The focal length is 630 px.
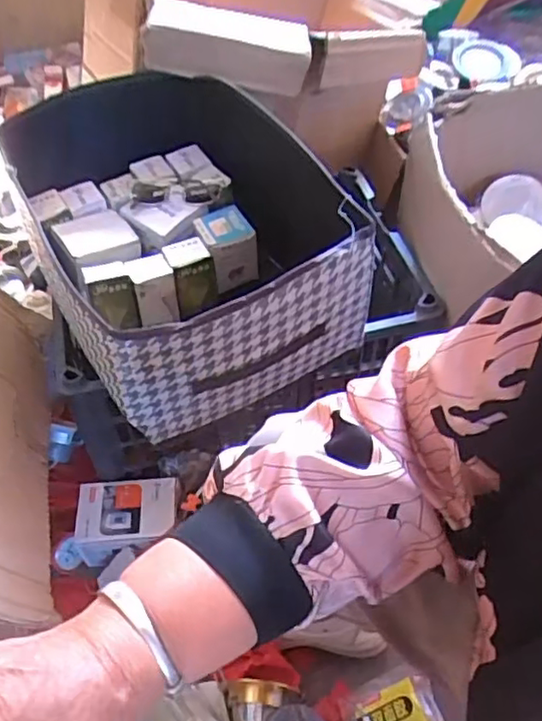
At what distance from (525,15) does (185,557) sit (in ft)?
6.580

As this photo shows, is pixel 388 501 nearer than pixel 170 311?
Yes

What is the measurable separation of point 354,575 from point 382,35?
2.989 ft

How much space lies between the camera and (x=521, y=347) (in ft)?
0.908

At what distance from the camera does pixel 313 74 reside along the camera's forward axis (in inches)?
35.61

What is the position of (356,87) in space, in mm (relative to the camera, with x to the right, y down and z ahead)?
(125, -402, 1004)

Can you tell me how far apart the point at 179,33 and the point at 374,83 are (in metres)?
0.313

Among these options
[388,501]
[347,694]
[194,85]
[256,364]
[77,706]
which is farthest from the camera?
[194,85]

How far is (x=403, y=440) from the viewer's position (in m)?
0.339

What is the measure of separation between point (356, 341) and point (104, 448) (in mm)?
365

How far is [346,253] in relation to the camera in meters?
0.626

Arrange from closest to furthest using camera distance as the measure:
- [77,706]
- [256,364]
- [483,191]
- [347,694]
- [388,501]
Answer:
[77,706] < [388,501] < [256,364] < [347,694] < [483,191]

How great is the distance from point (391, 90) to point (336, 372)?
51.9 centimetres

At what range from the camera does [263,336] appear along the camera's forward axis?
0.626 meters

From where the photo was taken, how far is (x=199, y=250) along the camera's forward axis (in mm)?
804

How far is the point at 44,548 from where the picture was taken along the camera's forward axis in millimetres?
645

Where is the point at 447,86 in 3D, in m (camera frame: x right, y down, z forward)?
(0.302, -0.469, 1.179)

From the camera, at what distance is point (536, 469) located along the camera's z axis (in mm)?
284

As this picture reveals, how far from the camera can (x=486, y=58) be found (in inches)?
47.11

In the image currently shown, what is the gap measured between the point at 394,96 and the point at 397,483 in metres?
0.934

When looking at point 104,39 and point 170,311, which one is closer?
point 170,311

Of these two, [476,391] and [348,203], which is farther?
[348,203]

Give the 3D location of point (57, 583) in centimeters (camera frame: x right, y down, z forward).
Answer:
(-30.3, 31.6, 84.9)
